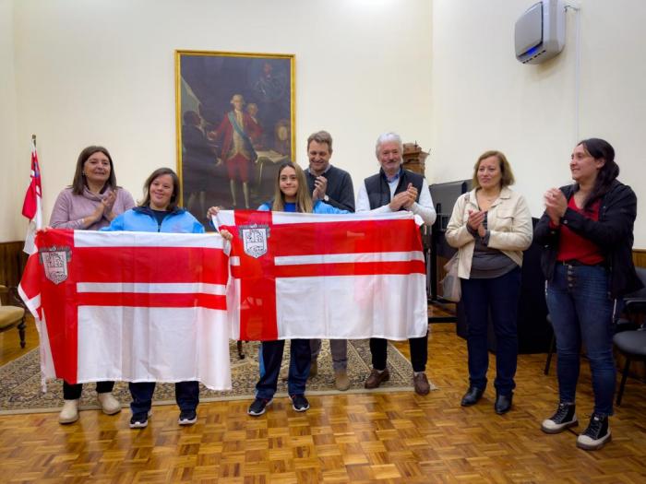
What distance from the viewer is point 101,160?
9.45 feet

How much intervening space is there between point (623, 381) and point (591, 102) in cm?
219

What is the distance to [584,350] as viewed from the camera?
4004 mm

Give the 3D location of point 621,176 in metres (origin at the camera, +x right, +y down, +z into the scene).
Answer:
(2.20, -0.48, 3.57)

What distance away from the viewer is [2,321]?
3.73 metres

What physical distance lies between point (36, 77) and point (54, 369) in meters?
5.25

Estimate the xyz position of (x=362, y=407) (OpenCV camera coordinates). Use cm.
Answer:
(24, 100, 293)

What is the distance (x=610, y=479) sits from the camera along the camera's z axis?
2.07 m

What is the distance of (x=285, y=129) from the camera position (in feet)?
22.3

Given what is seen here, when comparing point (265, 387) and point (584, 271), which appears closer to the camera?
point (584, 271)

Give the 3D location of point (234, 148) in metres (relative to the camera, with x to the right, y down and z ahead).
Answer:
(-1.22, -1.29, 6.71)

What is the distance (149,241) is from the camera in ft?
8.66

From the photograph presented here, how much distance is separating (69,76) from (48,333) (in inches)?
197

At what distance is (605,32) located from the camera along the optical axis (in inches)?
146

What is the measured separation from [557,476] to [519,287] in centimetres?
102

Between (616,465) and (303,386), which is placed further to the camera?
(303,386)

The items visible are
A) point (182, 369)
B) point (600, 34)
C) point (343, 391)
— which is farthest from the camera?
point (600, 34)

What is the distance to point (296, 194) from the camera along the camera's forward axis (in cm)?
289

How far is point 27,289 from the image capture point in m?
2.65

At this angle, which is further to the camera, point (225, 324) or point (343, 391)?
point (343, 391)

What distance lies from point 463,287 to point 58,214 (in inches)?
95.9

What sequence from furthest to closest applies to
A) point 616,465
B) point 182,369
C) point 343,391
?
point 343,391, point 182,369, point 616,465

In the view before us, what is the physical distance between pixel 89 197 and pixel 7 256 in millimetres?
4110
